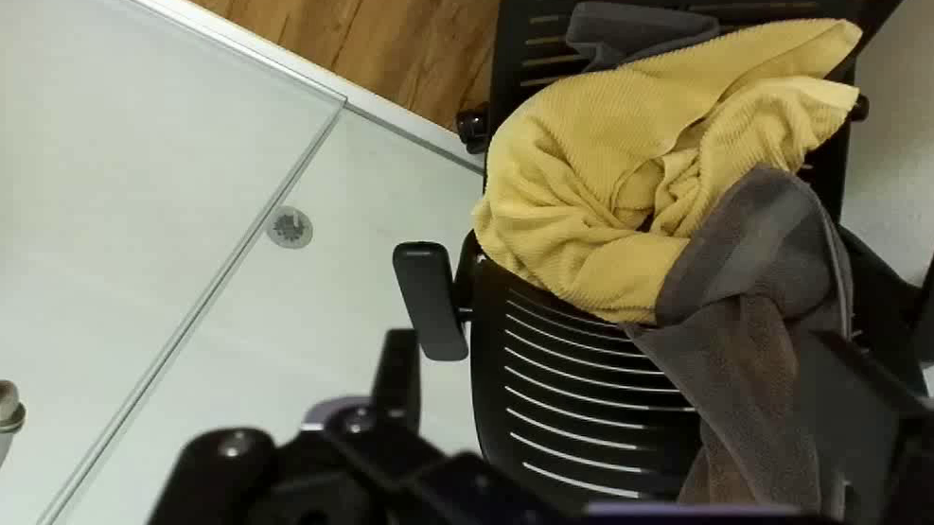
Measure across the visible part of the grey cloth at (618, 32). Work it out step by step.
Real size ≈ 17.7 cm
Opposite edges: (565, 39), (717, 20)
Size in pixels = √((717 - 565)² + (39 - 20)²) = 153 px
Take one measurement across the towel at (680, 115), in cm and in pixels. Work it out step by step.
Real size ≈ 42.2 cm
Opposite edges: (523, 278), (769, 24)
Size in pixels = √((769 - 523)² + (278 - 24)²) = 354 px
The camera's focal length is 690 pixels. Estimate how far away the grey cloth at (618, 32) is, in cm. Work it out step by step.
Distance from the camera = focal length × real size / size in pixels = 690 × 17.7 / 153 = 79.8 cm
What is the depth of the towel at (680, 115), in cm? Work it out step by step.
Distance from the camera = focal length × real size / size in pixels = 690 × 42.2 / 354 = 82.3 cm
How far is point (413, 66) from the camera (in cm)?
137.8
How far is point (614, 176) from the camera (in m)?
0.867
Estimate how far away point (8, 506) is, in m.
0.681
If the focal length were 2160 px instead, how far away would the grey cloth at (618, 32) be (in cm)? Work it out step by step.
Distance from the camera = focal length × real size / size in pixels = 2160 × 17.7 / 153 = 249.9 cm
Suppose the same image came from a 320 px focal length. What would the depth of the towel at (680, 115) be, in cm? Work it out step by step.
Distance from the camera = focal length × real size / size in pixels = 320 × 42.2 / 354 = 38.1 cm
